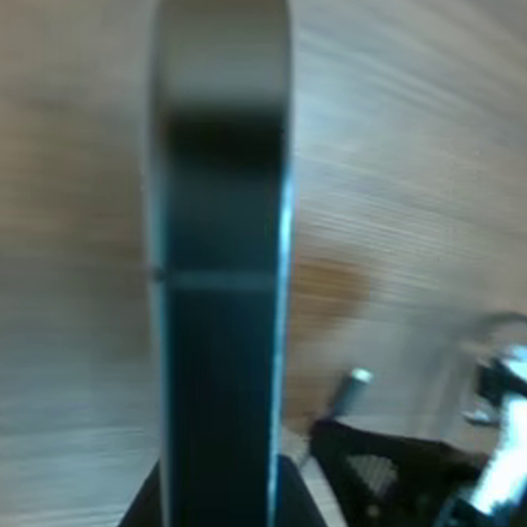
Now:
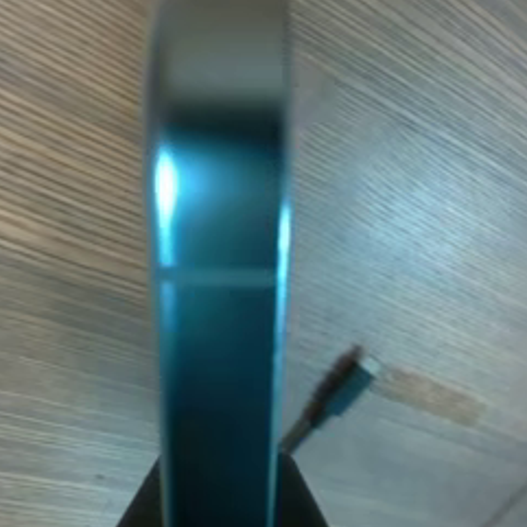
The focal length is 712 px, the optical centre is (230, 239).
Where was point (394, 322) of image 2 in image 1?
hidden
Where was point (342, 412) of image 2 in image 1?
hidden
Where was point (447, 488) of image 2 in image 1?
[341, 361]
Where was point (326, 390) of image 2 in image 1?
hidden
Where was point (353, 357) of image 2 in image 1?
hidden
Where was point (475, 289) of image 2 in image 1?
[326, 166]
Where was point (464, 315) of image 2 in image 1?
[321, 194]
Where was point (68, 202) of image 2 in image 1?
out of view
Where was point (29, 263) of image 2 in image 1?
out of view
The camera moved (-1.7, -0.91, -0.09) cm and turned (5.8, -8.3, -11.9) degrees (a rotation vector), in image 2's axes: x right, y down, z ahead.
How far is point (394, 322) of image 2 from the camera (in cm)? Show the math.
In image 1: hidden, so can't triangulate
Estimated depth ≈ 30.7 cm
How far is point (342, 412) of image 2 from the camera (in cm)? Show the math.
In image 1: hidden, so can't triangulate
Estimated depth ≈ 31.4 cm
